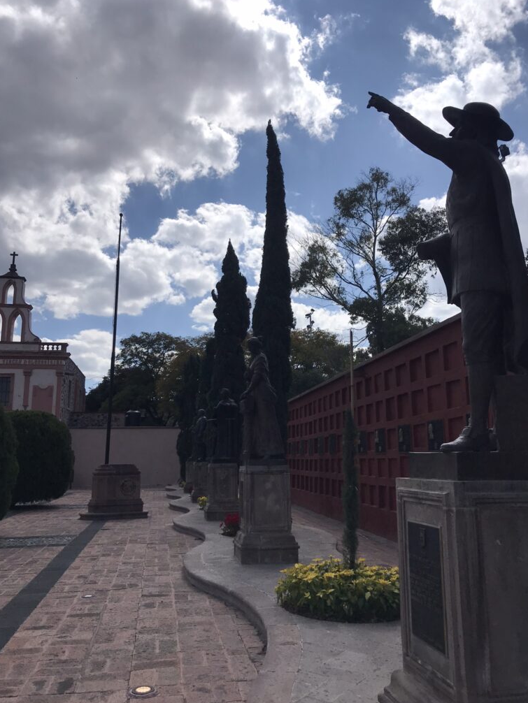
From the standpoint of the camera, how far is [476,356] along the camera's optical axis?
3263 mm

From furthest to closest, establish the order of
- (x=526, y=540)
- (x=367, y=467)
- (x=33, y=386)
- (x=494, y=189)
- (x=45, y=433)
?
(x=33, y=386), (x=45, y=433), (x=367, y=467), (x=494, y=189), (x=526, y=540)

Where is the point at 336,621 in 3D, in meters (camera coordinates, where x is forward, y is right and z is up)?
(5.22, 0.68, -2.51)

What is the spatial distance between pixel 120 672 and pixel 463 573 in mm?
3041

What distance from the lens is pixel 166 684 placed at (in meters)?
4.18

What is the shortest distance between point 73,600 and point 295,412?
1499cm

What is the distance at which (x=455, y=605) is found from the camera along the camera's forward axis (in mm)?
2782

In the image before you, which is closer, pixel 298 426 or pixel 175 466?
pixel 298 426

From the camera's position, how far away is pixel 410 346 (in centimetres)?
1097

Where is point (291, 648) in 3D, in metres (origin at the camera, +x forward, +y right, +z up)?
(4.47, 0.22, -2.36)

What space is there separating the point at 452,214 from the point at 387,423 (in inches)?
351

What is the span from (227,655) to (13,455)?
30.5 feet

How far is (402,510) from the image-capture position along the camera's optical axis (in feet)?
11.3

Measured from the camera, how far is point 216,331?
22.2 meters

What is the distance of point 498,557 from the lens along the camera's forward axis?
282cm

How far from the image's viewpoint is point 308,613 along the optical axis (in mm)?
5350

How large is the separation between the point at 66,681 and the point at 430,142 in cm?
461

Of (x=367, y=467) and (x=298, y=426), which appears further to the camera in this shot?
(x=298, y=426)

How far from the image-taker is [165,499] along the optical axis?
79.0 feet

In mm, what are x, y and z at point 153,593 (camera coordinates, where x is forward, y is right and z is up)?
(7094, -1397, -3063)

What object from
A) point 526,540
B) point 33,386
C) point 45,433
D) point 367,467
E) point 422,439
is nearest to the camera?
point 526,540

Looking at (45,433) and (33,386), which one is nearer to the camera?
(45,433)

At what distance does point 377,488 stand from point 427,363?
11.3 feet
